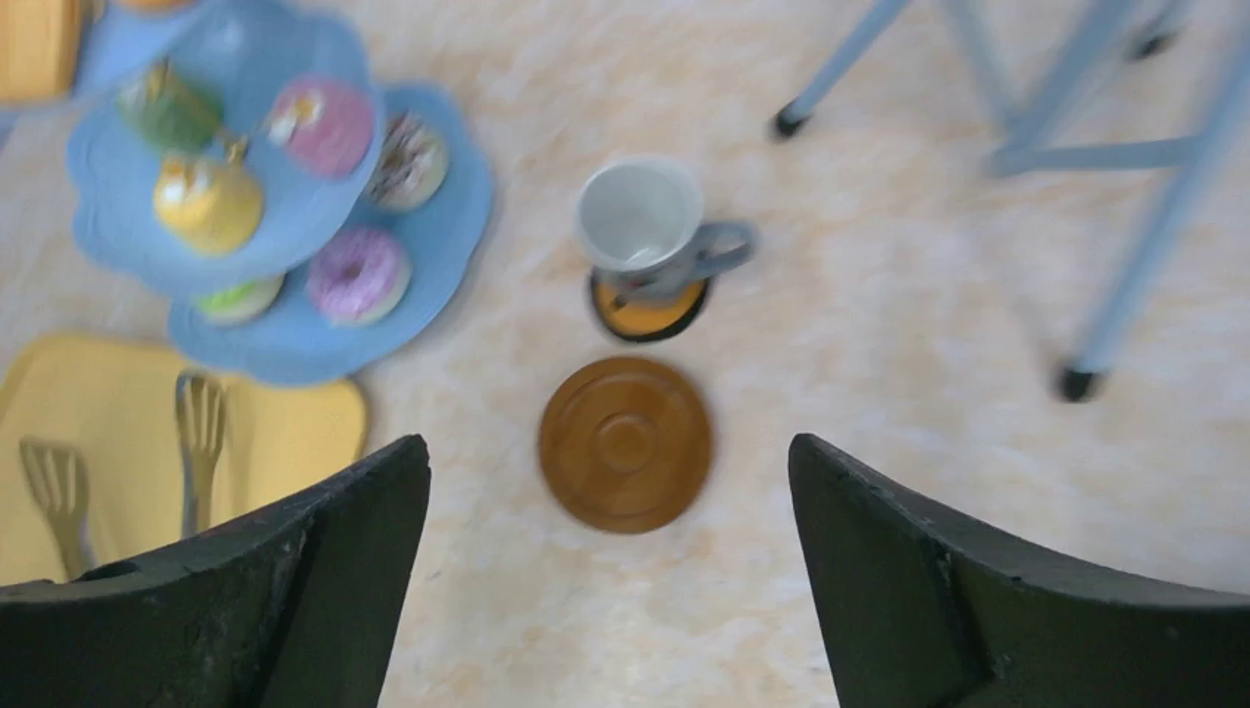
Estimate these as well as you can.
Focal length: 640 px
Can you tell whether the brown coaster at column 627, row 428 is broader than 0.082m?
Yes
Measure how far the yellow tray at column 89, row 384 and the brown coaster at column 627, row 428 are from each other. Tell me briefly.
I get 0.415m.
